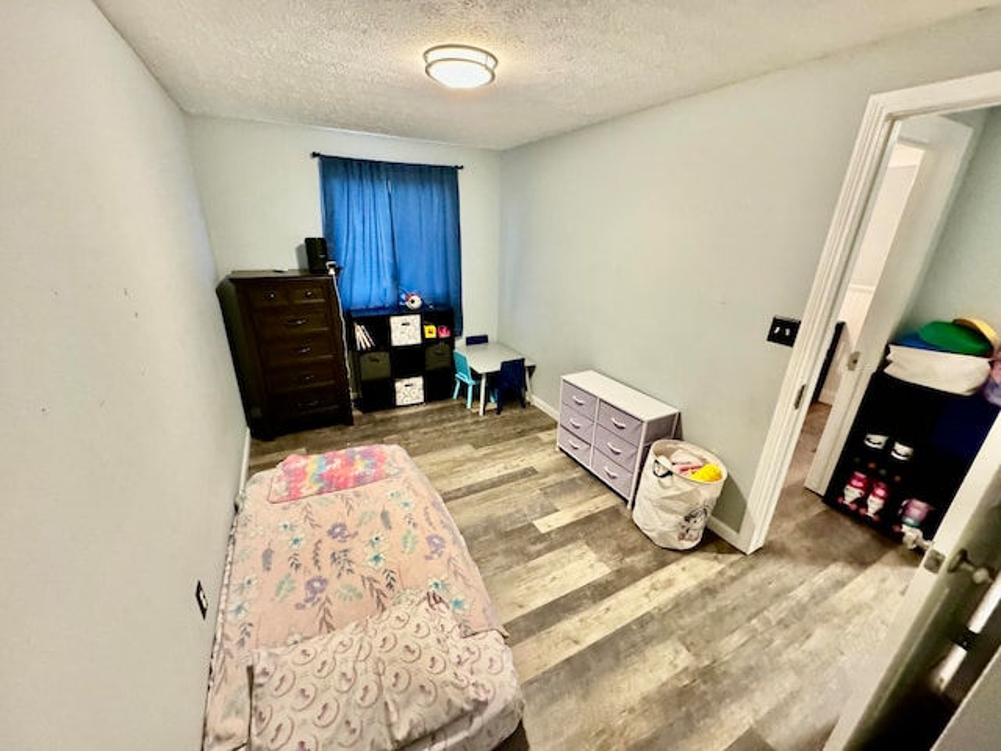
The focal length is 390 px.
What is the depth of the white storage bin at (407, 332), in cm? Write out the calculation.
Edges: (389, 330), (422, 330)
Physical size ≈ 29.4 cm
Apparent size = 422 - 389 = 33 px
Depth = focal length × physical size / apparent size = 390 × 29.4 / 33 = 347.5 cm
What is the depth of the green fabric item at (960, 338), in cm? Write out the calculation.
Edges: (917, 333), (993, 343)
Physical size ≈ 39.1 cm
Apparent size = √((993 - 917)² + (343 - 333)²) = 77 px
Depth = focal length × physical size / apparent size = 390 × 39.1 / 77 = 198.0 cm
